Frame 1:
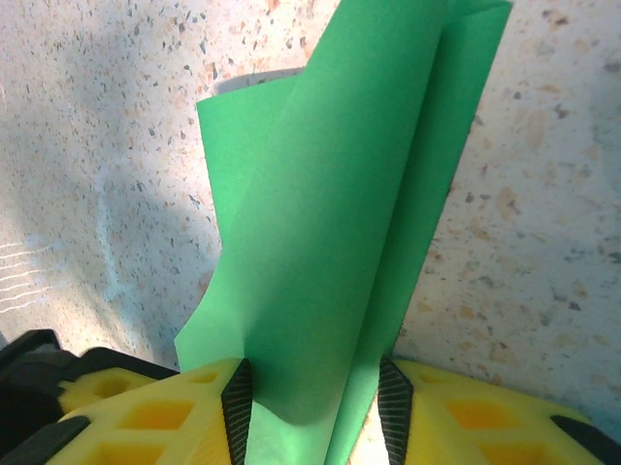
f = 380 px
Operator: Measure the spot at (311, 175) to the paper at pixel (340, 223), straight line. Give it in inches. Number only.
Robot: 0.4
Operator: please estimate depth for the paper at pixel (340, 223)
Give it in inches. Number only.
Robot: 2.9
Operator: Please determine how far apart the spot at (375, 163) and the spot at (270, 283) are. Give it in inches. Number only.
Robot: 1.3
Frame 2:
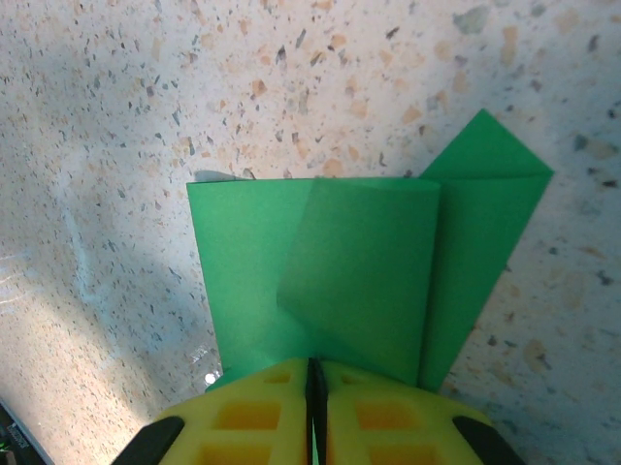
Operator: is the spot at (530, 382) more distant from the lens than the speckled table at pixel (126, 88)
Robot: No
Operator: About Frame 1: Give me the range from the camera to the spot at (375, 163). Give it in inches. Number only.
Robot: 2.7
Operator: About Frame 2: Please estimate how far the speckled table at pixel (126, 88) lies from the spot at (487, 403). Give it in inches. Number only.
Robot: 4.7
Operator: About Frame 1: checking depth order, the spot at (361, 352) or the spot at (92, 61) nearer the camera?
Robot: spot at (361, 352)
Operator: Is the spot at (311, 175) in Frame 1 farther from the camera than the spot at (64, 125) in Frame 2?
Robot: No
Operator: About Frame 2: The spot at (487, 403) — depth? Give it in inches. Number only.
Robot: 2.7
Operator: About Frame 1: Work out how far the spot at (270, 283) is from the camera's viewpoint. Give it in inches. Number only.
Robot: 3.3
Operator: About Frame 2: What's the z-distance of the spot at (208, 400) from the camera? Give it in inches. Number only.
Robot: 2.7
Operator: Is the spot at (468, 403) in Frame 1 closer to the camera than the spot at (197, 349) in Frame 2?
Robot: Yes
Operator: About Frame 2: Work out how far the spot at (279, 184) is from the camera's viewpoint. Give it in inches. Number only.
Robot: 3.2
